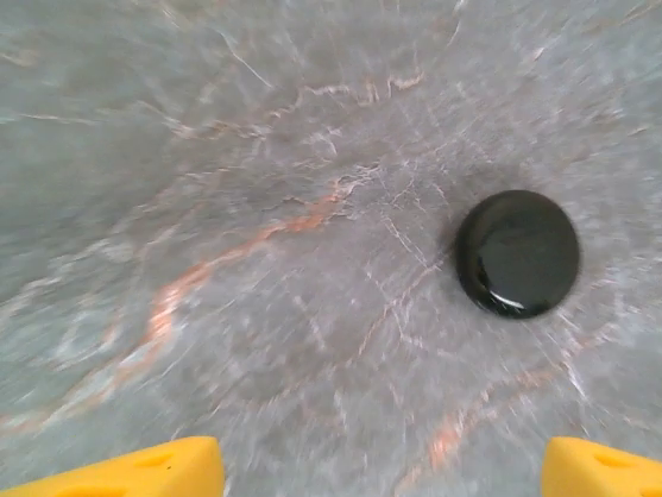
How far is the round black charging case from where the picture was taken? around 170 millimeters
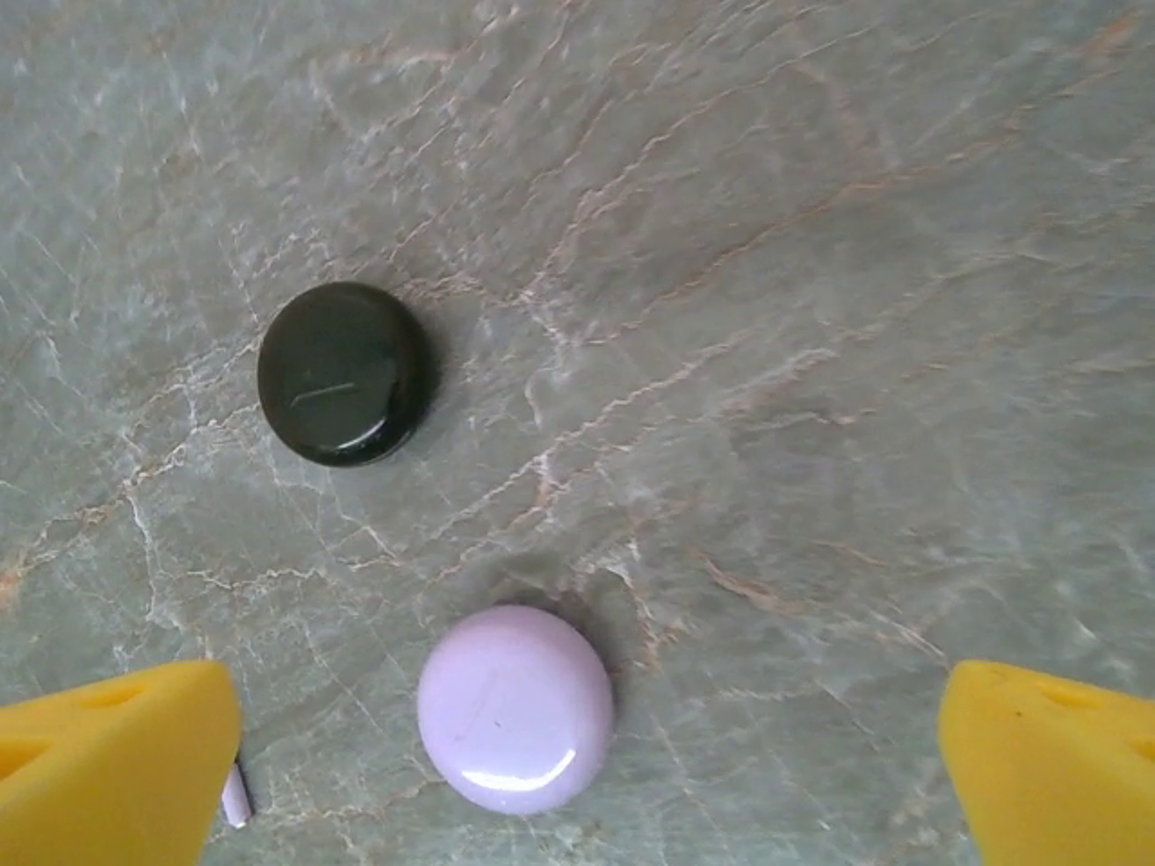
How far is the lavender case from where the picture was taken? around 165 millimeters
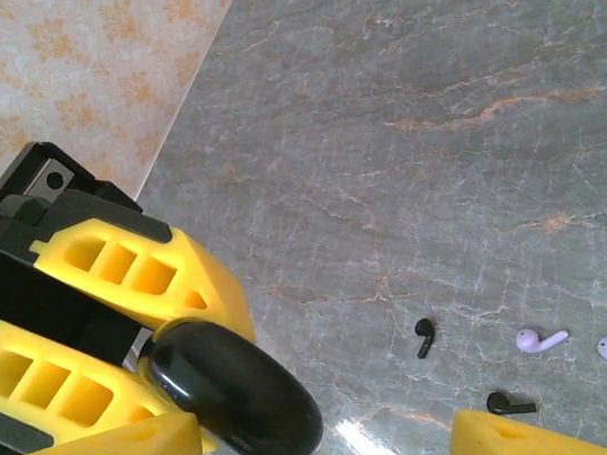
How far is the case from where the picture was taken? around 99 millimeters
